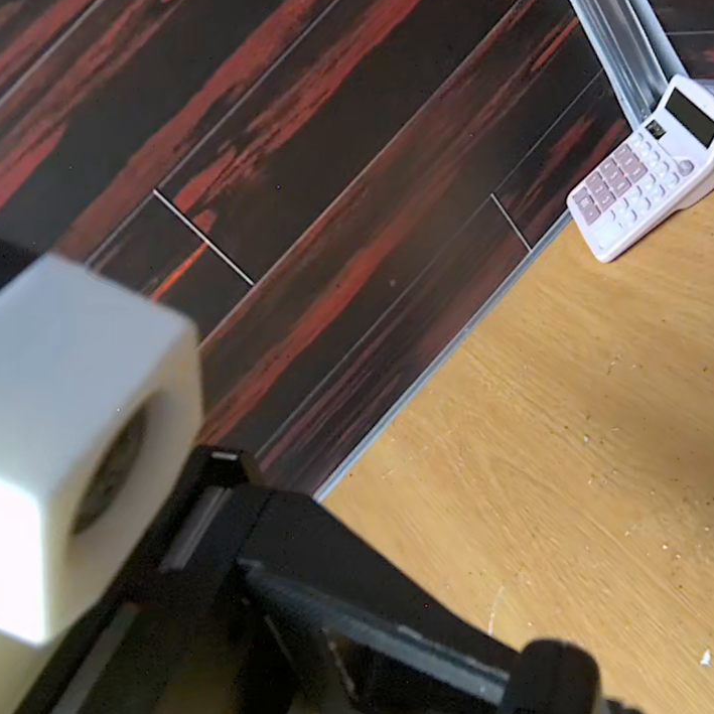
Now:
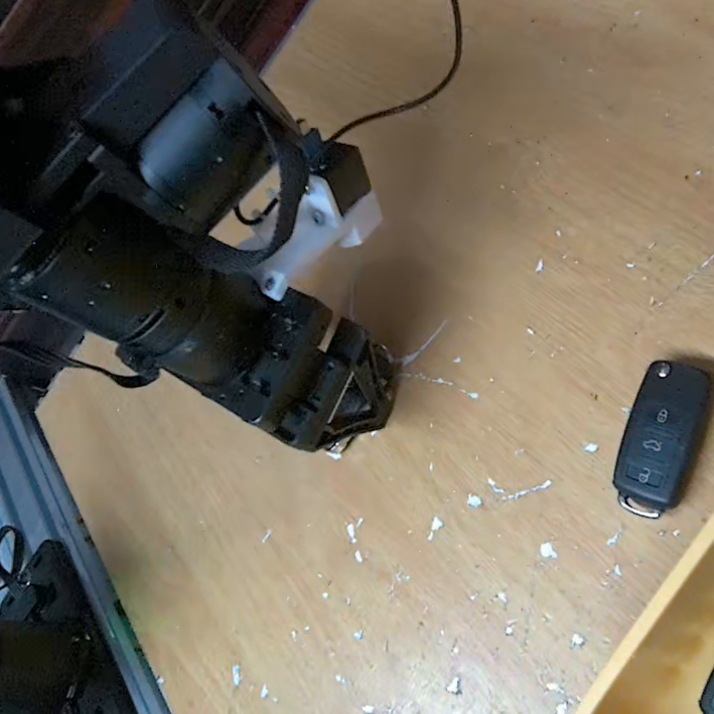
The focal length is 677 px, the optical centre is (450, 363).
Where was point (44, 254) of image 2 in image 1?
moved
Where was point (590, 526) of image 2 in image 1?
out of view
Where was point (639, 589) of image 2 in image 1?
out of view
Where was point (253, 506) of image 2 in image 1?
out of view
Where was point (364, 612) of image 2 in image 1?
out of view
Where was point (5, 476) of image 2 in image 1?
out of view
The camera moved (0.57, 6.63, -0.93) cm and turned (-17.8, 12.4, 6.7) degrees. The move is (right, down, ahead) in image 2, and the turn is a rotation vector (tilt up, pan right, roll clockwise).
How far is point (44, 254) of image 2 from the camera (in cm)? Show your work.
Match in image 1: it moved, so can't triangulate
Estimated depth: about 25.0 cm
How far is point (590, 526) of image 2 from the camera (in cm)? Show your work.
Match in image 1: out of view, so can't triangulate
Estimated depth: about 33.3 cm
